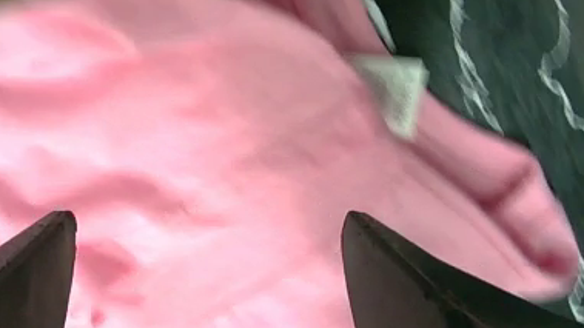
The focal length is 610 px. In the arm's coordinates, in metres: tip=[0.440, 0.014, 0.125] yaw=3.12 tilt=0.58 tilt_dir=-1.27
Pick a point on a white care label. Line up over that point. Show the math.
White care label: at (395, 77)
Where the gripper would land: (262, 115)
Gap right in the image ≈ 0.052 m
Gap up in the image ≈ 0.016 m
Image right, in the arm's axes = (cos(yaw), sin(yaw)) = (cos(3.12), sin(3.12)) = (-1.000, 0.022)
Image up, in the arm's axes = (-sin(yaw), cos(yaw)) = (-0.022, -1.000)
Move = gap right · image right + gap up · image up = 0.052 · (-1.000, 0.022) + 0.016 · (-0.022, -1.000) = (-0.052, -0.015) m
Target = tip + move = (0.440, 0.014) + (-0.052, -0.015) = (0.388, -0.001) m
Length of the move = √((-0.052)² + (-0.015)²) = 0.054 m
Lined up before moving (within 0.02 m)? 0.054 ≥ 0.02, so no
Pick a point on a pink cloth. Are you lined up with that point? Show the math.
Pink cloth: at (171, 108)
Where the gripper would land: (262, 115)
Gap right in the image ≈ -0.039 m
Gap up in the image ≈ 0.000 m
Image right, in the arm's axes = (cos(yaw), sin(yaw)) = (cos(3.12), sin(3.12)) = (-1.000, 0.022)
Image up, in the arm's axes = (-sin(yaw), cos(yaw)) = (-0.022, -1.000)
Move = gap right · image right + gap up · image up = -0.039 · (-1.000, 0.022) + 0.000 · (-0.022, -1.000) = (0.039, -0.001) m
Target = tip + move = (0.440, 0.014) + (0.039, -0.001) = (0.479, 0.013) m
Length of the move = √(0.039² + (-0.001)²) = 0.039 m
Lined up (within 0.02 m)? 0.039 ≥ 0.02, so no
